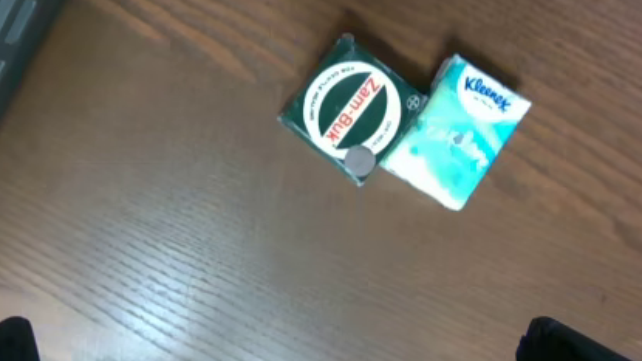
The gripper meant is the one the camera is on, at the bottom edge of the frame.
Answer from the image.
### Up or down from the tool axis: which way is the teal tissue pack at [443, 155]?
Down

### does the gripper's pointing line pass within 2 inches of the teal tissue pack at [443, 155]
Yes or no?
No

